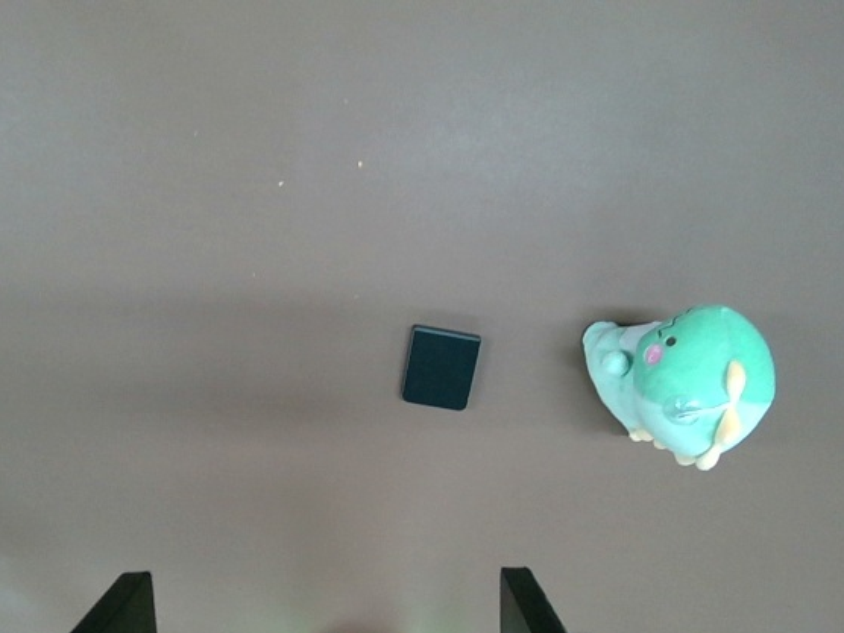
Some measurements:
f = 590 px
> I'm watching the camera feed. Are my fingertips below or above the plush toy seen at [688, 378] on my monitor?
Below.
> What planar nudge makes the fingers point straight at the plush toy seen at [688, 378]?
Right by 0.26m and up by 0.02m.
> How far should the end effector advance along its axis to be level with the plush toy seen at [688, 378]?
0.29m.
